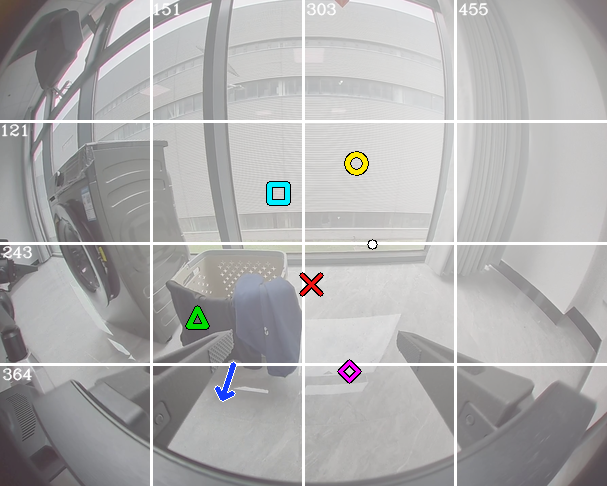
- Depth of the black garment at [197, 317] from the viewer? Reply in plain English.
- That's 48.3 centimetres.
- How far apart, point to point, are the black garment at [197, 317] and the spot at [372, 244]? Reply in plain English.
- My estimate is 115.6 centimetres.
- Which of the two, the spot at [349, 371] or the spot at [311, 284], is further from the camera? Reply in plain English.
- The spot at [311, 284] is farther.
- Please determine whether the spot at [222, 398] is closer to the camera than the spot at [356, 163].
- Yes.
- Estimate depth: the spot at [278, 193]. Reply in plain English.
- Its depth is about 110.7 centimetres.
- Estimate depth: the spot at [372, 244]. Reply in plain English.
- The spot at [372, 244] sits about 124.8 centimetres away.
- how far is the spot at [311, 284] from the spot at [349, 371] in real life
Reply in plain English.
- Looks like 54.9 centimetres.
